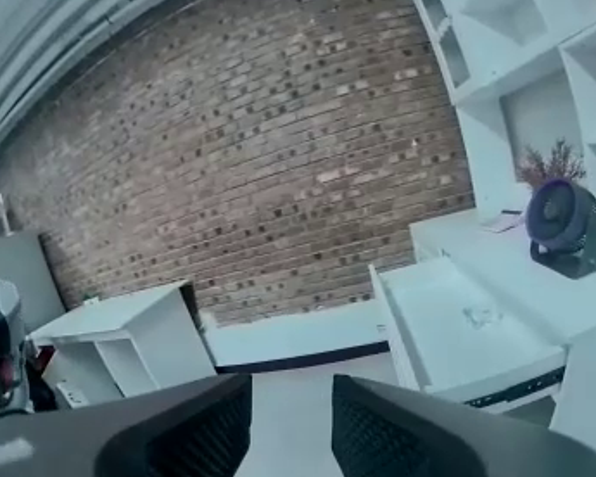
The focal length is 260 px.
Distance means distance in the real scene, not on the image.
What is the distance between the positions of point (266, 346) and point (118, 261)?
1237 millimetres

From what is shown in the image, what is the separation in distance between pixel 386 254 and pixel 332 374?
772 mm

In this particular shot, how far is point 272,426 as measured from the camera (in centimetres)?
115.7

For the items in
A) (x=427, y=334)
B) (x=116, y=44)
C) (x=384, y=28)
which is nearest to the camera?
(x=427, y=334)

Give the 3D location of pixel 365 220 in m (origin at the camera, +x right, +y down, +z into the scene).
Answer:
(0.367, -0.101, 1.400)

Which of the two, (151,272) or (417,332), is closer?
(417,332)

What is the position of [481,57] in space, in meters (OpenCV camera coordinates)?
(0.707, -0.708, 0.786)

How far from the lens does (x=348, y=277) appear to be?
4.833 feet

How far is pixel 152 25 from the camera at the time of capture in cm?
131.8

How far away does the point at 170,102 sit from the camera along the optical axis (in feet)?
4.620

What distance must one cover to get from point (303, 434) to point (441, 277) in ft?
3.144

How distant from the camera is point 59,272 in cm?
180.7

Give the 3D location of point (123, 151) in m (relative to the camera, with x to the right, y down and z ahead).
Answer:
(-1.151, -0.590, 1.508)

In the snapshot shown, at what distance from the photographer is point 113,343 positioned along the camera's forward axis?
1133mm

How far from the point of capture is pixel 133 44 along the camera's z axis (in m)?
1.357

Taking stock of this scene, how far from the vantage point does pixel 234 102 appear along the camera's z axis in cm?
136.5

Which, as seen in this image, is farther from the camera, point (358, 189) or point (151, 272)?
point (151, 272)

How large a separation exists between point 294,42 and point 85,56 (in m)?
1.599

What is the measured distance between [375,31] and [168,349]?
206.0cm

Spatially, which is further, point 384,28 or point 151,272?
point 151,272

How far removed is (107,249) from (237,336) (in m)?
1.153

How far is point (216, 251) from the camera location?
1.556 meters

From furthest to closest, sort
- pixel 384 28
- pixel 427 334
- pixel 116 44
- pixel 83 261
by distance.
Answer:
pixel 83 261
pixel 116 44
pixel 384 28
pixel 427 334
